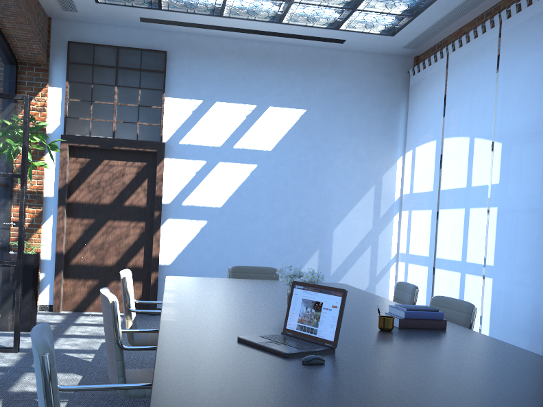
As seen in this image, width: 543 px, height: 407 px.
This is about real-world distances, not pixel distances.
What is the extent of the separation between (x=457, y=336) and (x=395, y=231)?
597cm

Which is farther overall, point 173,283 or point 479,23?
point 479,23

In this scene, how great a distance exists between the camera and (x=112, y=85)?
8496 millimetres

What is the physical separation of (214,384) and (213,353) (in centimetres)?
50

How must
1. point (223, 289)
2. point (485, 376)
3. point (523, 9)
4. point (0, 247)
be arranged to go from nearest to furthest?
point (485, 376) → point (223, 289) → point (0, 247) → point (523, 9)

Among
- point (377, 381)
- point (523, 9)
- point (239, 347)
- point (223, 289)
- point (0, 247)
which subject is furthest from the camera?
point (523, 9)

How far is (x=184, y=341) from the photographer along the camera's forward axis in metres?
2.71

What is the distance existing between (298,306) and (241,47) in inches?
259

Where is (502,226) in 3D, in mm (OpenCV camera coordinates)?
(2391, 239, 6274)

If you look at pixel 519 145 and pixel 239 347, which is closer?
pixel 239 347

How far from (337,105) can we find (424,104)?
126 centimetres

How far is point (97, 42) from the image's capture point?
28.0 feet

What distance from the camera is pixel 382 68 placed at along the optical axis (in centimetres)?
920

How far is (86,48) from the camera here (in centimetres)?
847

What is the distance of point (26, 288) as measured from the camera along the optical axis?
22.3 feet

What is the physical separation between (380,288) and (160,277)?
3263 mm

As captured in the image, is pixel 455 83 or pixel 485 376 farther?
pixel 455 83

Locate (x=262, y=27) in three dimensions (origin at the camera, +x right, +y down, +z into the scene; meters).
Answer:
(-0.11, -2.35, 8.32)

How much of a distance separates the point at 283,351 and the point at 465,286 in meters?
4.94

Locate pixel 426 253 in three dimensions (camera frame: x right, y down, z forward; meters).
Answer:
(2.07, 0.67, 8.08)

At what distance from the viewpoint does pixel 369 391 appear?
2027 mm

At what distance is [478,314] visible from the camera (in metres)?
6.61

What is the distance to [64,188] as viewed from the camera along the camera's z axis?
833 cm
